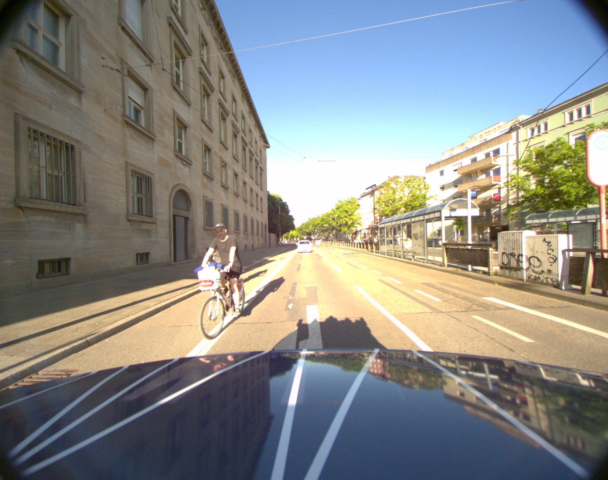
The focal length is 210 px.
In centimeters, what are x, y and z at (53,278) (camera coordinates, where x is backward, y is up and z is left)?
(-633, -107, 746)

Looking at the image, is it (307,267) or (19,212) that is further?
(307,267)

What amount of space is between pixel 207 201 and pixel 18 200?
425 inches

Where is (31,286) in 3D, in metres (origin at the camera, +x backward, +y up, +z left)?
(-5.76, -1.18, 7.40)

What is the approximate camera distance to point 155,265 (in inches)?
414

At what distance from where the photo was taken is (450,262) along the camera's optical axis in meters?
9.16

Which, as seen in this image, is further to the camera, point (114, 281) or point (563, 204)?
point (563, 204)

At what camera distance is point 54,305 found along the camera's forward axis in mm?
5267

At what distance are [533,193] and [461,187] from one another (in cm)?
1355

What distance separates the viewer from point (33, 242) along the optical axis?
582 centimetres

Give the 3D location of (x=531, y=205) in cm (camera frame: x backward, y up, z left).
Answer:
(-2687, 469, -2848)

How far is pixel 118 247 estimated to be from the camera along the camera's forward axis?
8.48 m

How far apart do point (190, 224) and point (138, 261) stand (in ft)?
15.8

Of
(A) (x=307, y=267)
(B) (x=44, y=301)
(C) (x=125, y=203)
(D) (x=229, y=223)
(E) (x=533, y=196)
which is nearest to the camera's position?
(B) (x=44, y=301)

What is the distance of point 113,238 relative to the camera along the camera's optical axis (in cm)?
824

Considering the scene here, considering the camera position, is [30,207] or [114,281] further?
[114,281]

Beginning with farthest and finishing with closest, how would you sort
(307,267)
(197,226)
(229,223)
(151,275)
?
1. (229,223)
2. (197,226)
3. (307,267)
4. (151,275)

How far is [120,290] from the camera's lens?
6.85 m

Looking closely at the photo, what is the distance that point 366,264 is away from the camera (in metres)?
13.3

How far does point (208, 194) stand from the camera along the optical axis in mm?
16460

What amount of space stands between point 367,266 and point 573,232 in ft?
47.0

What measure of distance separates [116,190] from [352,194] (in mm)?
64457

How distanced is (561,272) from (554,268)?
15 centimetres
